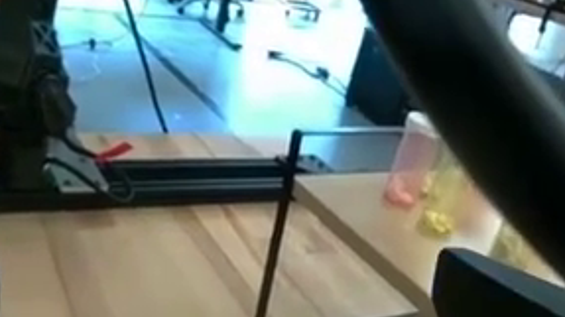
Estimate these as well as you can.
Q1. Tell me how far into the scene point (x=44, y=256) sits, measured from the camera.
A) 53.4 cm
B) 11.6 cm
C) 24.9 cm
D) 114.5 cm
A1. A

Q2. Please determine how far apart point (x=44, y=256) and point (x=26, y=40) are.
A) 37.6 cm
B) 74.4 cm
C) 19.0 cm
A2. C

Q3. How much farther away does point (x=201, y=128) sit than point (x=188, y=231)?
A) 240.0 cm
B) 480.0 cm
A3. A

Q4. depth of point (x=87, y=203)
A) 111.6 cm
B) 62.2 cm
C) 200.2 cm
D) 359.2 cm
A4. B

Q5. From this vantage point, how far off is point (x=195, y=85)?
A) 254.7 cm
B) 358.7 cm
A5. B

Q6. For this image, determine the depth of point (x=321, y=125).
A) 345.0 cm
B) 132.9 cm
C) 82.5 cm
D) 214.1 cm
A6. A

Q7. How far is point (x=26, y=40) from where the picture was taken?
A) 52.8 cm
B) 109.6 cm
C) 76.0 cm
D) 157.9 cm
A7. A

